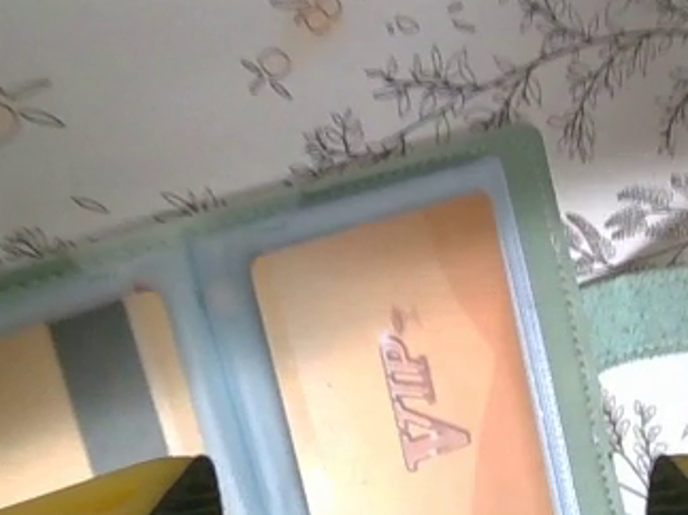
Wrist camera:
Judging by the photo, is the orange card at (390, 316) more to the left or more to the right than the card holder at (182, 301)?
Right.
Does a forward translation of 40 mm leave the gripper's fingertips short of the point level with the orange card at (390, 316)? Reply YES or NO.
YES.
